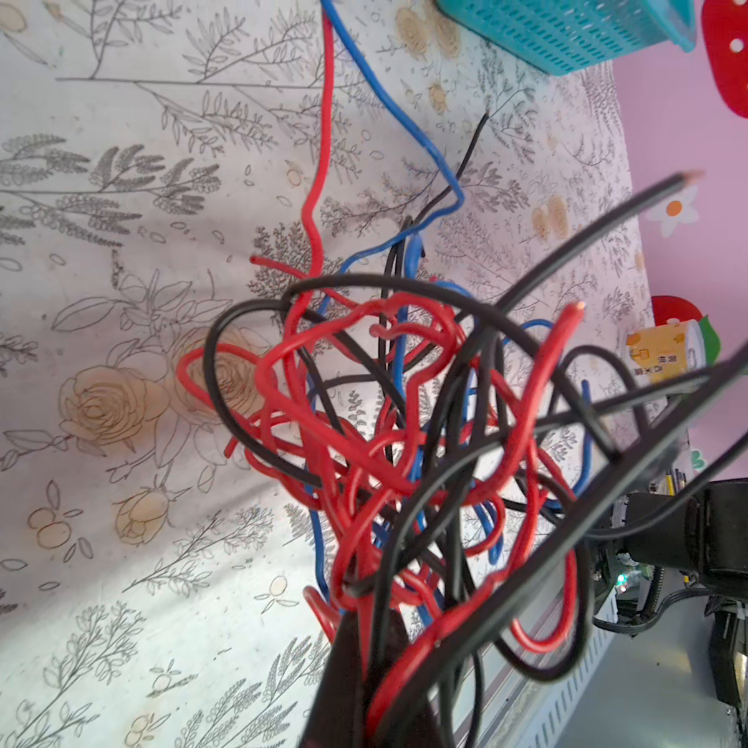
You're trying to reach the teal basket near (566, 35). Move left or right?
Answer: Right.
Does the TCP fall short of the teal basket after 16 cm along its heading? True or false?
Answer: True.
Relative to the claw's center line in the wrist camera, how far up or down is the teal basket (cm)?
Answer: 17.4 cm up.
